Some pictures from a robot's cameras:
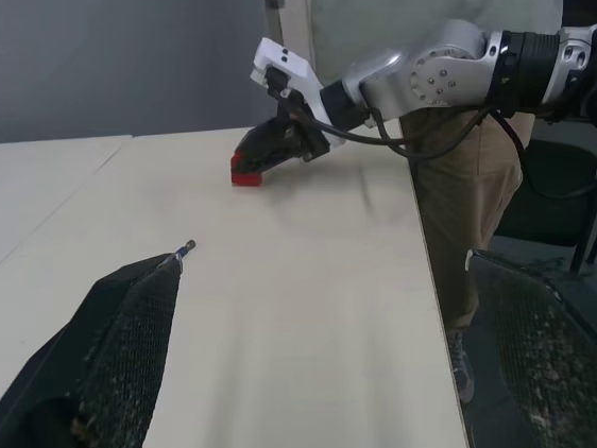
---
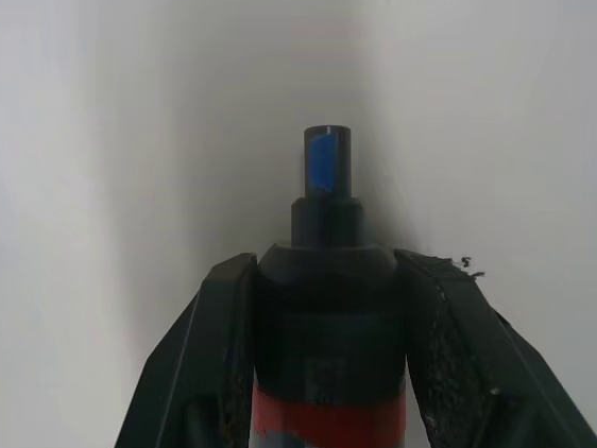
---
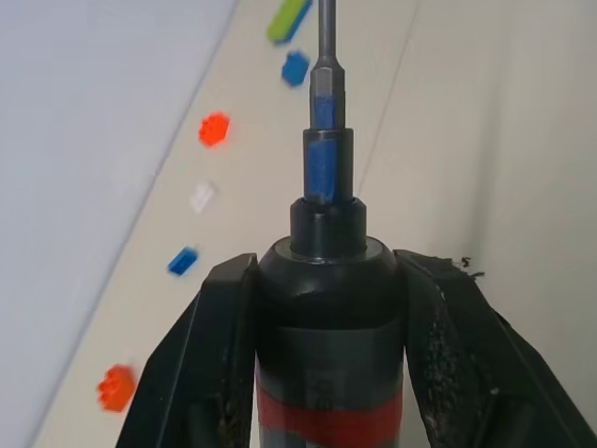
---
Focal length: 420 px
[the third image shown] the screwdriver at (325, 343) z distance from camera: 8.2 centimeters
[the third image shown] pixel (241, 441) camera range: 7.0 centimeters
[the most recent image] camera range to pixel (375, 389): 8.5 centimeters
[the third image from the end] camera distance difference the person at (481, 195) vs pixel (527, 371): 65.9 centimeters
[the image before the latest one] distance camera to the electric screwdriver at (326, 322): 8.0 centimeters
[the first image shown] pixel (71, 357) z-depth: 6.0 centimeters
